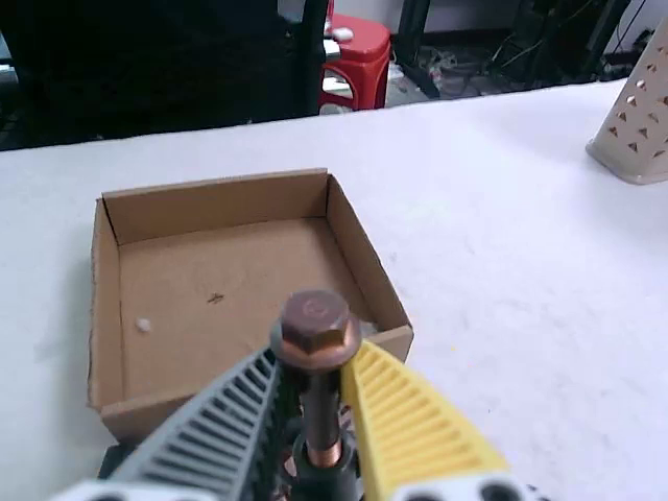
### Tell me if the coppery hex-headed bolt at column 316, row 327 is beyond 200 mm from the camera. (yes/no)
no

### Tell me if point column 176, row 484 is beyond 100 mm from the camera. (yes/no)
no

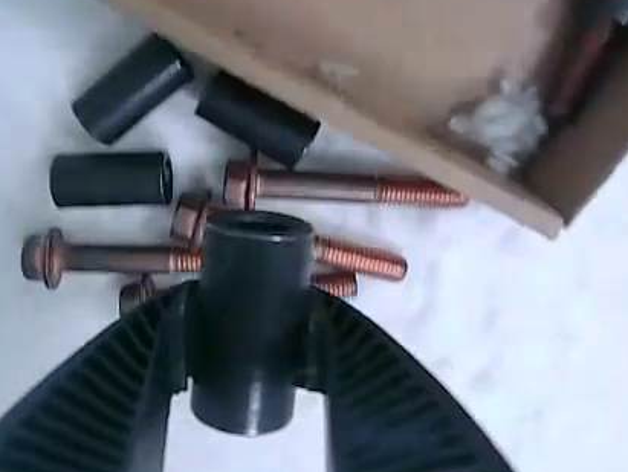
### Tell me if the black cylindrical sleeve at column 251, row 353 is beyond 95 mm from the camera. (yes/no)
yes

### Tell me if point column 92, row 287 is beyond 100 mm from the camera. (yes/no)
yes

